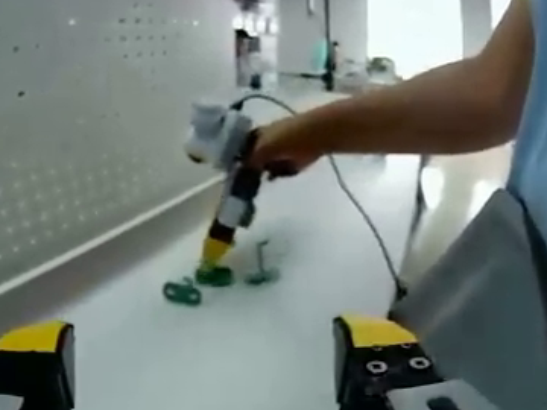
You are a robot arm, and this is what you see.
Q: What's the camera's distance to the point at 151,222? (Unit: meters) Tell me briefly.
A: The point at 151,222 is at a depth of 0.484 m.
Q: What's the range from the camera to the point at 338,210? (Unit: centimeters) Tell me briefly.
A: The estimated depth of the point at 338,210 from the camera is 55.8 cm.
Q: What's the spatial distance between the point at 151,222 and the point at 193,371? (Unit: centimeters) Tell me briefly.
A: Measured in 3D, the distance from the point at 151,222 to the point at 193,371 is 28.6 cm.
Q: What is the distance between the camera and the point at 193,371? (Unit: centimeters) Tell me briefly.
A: From the lens, the point at 193,371 is about 25.9 cm away.
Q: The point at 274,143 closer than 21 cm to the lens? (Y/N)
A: N
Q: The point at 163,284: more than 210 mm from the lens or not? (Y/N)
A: Y
